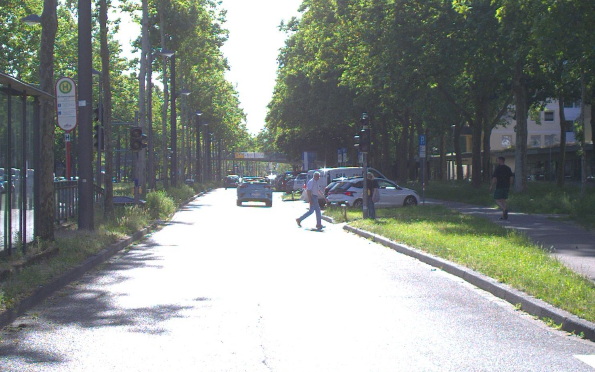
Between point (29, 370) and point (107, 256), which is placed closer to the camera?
point (29, 370)

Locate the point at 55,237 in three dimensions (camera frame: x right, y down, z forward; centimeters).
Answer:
(-408, 87, 2322)

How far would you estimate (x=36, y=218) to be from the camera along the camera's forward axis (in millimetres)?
19900

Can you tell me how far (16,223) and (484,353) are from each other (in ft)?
26.9

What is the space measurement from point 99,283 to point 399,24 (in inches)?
1744

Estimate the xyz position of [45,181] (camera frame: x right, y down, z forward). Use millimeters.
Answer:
(-3806, -64, 20799)

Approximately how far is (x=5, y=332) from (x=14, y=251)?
5.70m

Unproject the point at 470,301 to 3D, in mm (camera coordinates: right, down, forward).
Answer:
(2089, 1385, 16792)

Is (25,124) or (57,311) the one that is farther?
(25,124)

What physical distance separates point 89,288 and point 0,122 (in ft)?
8.16

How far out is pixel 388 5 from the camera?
76499 mm

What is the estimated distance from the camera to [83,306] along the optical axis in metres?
15.6

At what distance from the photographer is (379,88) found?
77822 millimetres

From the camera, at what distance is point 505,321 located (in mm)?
14697

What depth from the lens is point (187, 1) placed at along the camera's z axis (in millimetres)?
73165

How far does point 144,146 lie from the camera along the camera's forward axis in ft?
145

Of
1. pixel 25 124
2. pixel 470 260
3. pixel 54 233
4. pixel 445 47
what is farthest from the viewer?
pixel 445 47

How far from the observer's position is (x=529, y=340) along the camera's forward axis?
13089 millimetres

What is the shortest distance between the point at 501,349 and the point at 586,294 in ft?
10.9

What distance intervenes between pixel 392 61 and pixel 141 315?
6051cm

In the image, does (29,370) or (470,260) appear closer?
(29,370)

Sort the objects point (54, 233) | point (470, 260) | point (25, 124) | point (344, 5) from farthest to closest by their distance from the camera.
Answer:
point (344, 5)
point (54, 233)
point (470, 260)
point (25, 124)

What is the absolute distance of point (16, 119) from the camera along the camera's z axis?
18.4 m
